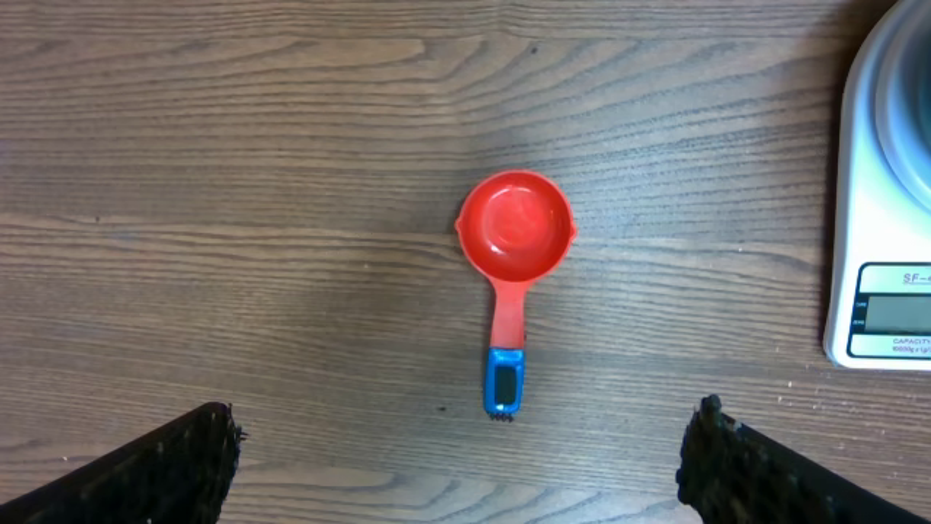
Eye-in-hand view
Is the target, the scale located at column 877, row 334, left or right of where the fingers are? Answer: Confirmed: right.
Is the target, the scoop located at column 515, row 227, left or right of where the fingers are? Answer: Confirmed: right.
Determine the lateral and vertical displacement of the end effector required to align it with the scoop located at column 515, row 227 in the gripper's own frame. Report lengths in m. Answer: The sideways and vertical offset from the gripper's axis to the scoop located at column 515, row 227 is 0.030 m to the right and 0.037 m down.
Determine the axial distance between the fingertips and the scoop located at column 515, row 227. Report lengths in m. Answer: 0.201 m more.
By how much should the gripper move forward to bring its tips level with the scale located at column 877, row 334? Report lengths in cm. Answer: The scale located at column 877, row 334: 14.8 cm.
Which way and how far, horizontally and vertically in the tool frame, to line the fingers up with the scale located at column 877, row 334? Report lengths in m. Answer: Go 0.230 m to the right and 0.079 m down.
